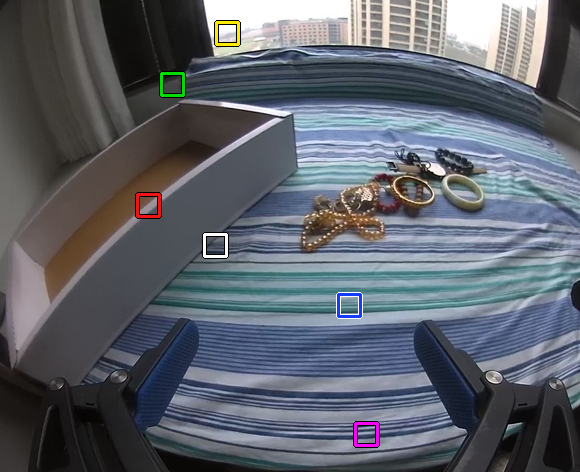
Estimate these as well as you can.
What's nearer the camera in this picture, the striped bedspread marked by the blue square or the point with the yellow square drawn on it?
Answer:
The striped bedspread marked by the blue square.
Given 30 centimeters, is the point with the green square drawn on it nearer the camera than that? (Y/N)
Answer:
N.
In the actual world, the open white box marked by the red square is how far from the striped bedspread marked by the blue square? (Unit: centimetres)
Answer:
23.0 centimeters.
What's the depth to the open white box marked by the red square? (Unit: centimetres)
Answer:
23.6 centimeters.
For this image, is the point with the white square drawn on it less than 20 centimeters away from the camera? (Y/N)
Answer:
N.
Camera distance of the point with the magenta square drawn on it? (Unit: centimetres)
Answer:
16.4 centimeters.
